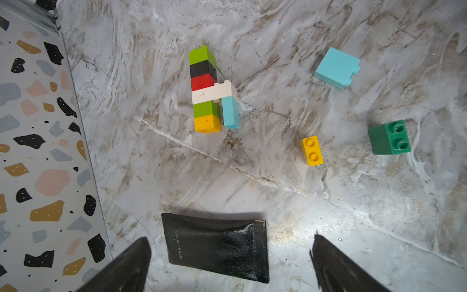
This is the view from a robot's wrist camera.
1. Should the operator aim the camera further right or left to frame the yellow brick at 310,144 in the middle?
right
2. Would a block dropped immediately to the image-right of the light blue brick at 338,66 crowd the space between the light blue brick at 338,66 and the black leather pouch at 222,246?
no
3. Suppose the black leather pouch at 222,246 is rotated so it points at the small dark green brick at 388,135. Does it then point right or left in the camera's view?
right
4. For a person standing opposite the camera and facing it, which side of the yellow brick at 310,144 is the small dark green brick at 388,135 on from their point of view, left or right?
left
